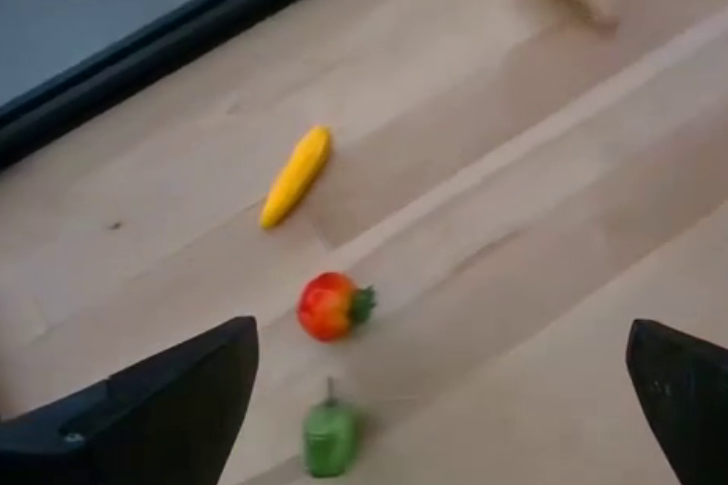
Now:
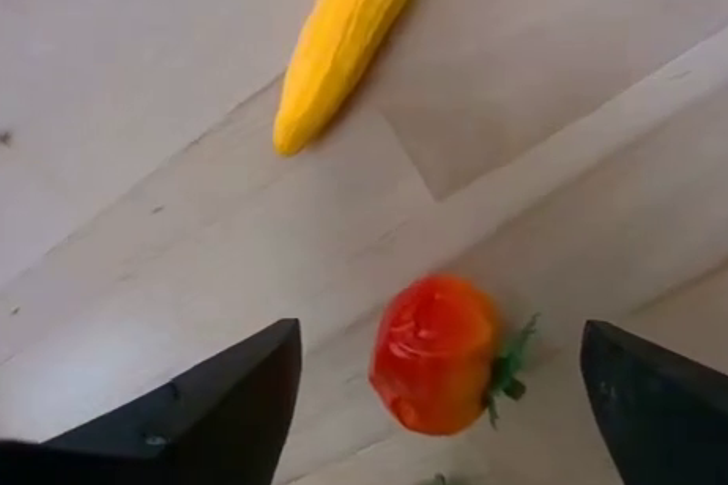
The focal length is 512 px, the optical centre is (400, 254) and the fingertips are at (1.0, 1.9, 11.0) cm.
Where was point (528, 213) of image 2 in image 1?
[369, 256]
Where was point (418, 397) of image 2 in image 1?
[321, 313]
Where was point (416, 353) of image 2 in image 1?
[320, 295]
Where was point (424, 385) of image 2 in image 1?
[323, 307]
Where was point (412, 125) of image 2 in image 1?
[319, 219]
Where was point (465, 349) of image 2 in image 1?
[340, 294]
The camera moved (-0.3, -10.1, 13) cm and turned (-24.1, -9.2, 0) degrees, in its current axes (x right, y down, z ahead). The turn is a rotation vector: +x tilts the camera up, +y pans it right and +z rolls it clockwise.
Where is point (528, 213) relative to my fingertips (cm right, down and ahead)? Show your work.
In image 1: (369, 256)
Lens distortion: small
Corrected for the turn = (369, 256) rotated by (24.1, 9.2, 0) degrees = (454, 26)
Parallax in y = 26 - 213 = -187 px
Pixels from centre = 26 - 254 = -228 px
Depth = (focal length * move down - pixels from centre * move ahead) / parallax = (512 * (-10.1) - (-228) * 13) / (-187) = (-5171.2 - (-2964)) / (-187) = -2207.2 / (-187) = 11.8 cm
Right of the camera = (x - centre x) * depth / focal length = (528 - 400) * 11.8 / 512 = 3.0 cm
Down from the camera = (y - centre y) * depth / focal length = (213 - 254) * 11.8 / 512 = -0.9 cm
From the fingertips = (right, down, depth) - fingertips = (3.0, -0.9, 11.8) - (1.0, 1.9, 11.0) = (2.0, -2.8, 0.8) cm
Between the fingers? no
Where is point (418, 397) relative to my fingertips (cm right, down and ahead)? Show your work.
In image 1: (321, 313)
Lens distortion: small
Corrected for the turn = (321, 313) rotated by (24.1, 9.2, 0) degrees = (404, 92)
Parallax in y = 92 - 397 = -305 px
Pixels from centre = 92 - 254 = -162 px
Depth = (focal length * move down - pixels from centre * move ahead) / parallax = (512 * (-10.1) - (-162) * 13) / (-305) = (-5171.2 - (-2106)) / (-305) = -3065.2 / (-305) = 10.0 cm
Right of the camera = (x - centre x) * depth / focal length = (418 - 400) * 10.0 / 512 = 0.4 cm
Down from the camera = (y - centre y) * depth / focal length = (397 - 254) * 10.0 / 512 = 2.8 cm
From the fingertips = (right, down, depth) - fingertips = (0.4, 2.8, 10.0) - (1.0, 1.9, 11.0) = (-0.6, 0.9, -1.0) cm
Between the fingers? yes
